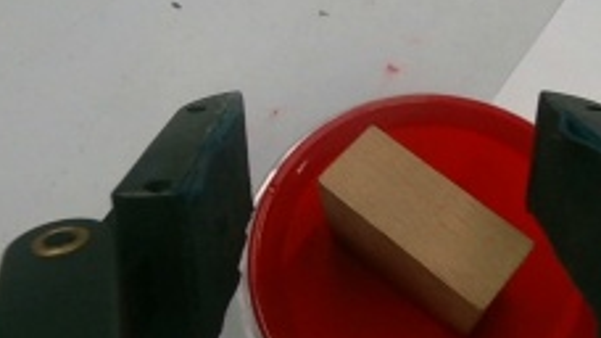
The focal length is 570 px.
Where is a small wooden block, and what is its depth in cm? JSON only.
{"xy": [425, 223], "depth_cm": 9.5}
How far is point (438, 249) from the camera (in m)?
0.093
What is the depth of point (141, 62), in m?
0.158
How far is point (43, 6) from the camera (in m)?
0.168
